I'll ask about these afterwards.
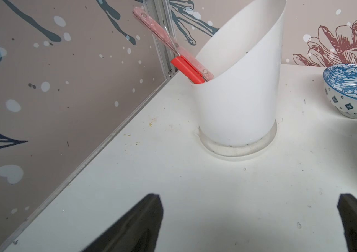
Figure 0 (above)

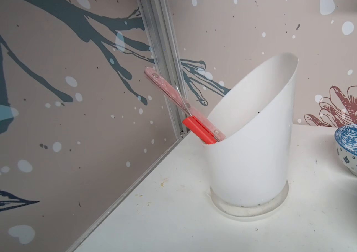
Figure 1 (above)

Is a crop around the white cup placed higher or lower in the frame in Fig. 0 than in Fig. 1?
higher
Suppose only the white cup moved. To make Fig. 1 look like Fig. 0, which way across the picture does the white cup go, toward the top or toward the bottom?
toward the top
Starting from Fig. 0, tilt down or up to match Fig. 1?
up
